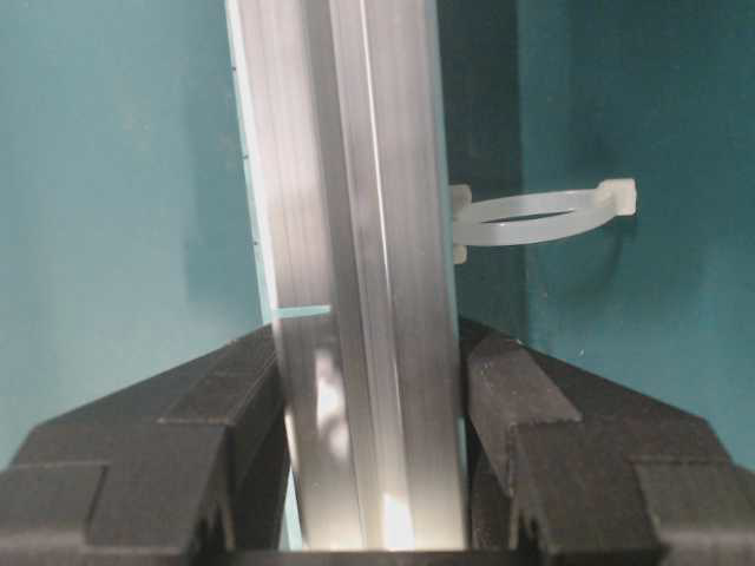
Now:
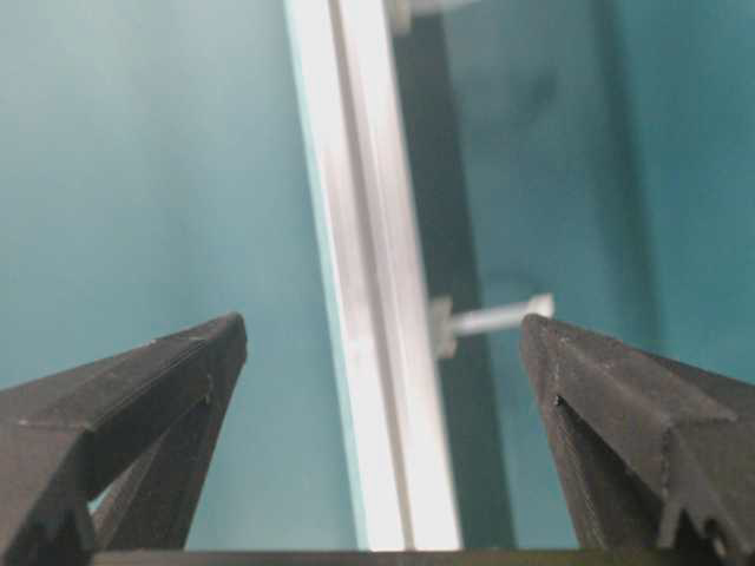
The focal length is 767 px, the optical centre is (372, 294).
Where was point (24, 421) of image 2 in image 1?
on the gripper
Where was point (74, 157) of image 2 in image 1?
out of view
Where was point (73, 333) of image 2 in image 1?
out of view
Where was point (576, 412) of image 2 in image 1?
on the gripper
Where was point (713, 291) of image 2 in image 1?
out of view
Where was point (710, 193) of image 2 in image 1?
out of view
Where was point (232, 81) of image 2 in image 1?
out of view
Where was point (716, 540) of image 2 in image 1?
on the gripper
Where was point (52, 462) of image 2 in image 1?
on the gripper
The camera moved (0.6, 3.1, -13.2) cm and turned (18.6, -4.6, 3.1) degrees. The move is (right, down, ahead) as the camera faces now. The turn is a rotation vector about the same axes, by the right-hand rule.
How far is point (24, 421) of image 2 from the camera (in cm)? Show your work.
Same point in image 1: it moves with the camera, so can't triangulate
Estimated depth ≈ 9.3 cm
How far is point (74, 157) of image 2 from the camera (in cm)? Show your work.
Same point in image 1: out of view, so can't triangulate
Estimated depth ≈ 30.6 cm
